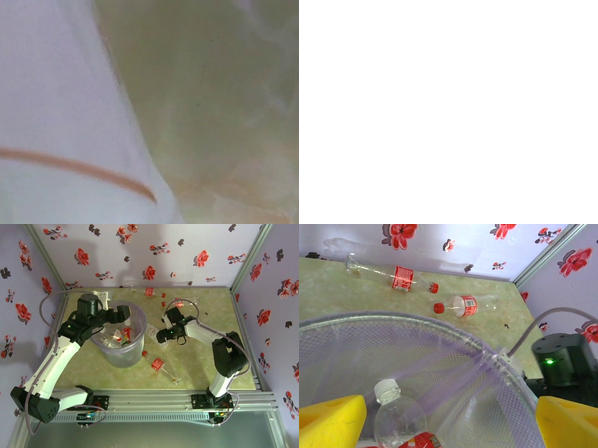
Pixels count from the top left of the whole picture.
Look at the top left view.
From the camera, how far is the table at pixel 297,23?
139 mm

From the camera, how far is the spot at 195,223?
153 mm

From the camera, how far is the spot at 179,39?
144 mm

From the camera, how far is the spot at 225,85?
145 mm

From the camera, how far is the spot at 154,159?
151 mm

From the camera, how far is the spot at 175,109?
148 mm

